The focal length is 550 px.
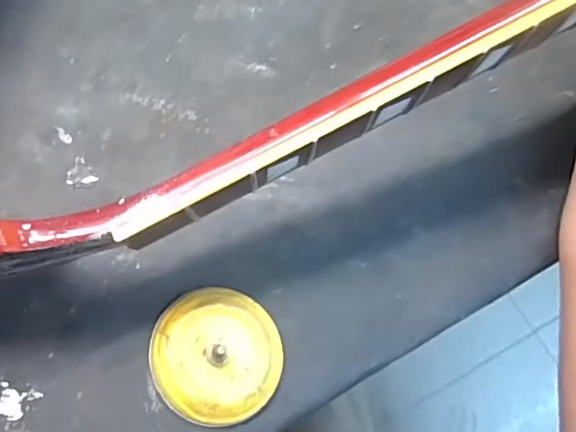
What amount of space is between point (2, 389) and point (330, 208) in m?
0.215

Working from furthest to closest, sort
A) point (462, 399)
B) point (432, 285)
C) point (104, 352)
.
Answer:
1. point (462, 399)
2. point (432, 285)
3. point (104, 352)

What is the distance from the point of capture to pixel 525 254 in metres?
0.360

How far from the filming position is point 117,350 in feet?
0.999

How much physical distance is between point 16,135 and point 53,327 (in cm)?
12.4

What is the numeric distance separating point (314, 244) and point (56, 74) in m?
0.199

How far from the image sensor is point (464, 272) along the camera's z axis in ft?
1.147

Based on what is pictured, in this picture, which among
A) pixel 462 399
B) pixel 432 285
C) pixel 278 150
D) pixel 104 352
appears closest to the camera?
pixel 278 150

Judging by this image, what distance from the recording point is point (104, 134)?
1.107 ft

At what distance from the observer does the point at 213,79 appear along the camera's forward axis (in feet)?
1.184

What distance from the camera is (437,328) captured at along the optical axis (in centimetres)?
34.0

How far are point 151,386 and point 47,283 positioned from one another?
8.4 cm

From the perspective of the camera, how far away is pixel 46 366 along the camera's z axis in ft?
0.969

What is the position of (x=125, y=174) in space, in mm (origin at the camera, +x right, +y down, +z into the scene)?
(-102, -26, 334)

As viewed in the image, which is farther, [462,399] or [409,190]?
[462,399]

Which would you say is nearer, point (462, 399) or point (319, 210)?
point (319, 210)

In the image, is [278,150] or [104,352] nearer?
[278,150]

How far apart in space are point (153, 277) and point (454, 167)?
19.7cm

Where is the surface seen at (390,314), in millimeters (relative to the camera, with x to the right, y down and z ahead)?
(57, 56, 337)

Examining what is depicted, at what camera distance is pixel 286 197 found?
0.345 m

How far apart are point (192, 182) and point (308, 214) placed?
0.361 feet

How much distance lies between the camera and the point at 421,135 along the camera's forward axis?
14.60 inches

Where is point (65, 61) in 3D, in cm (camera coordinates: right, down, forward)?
(-14.7, -10.3, 34.5)
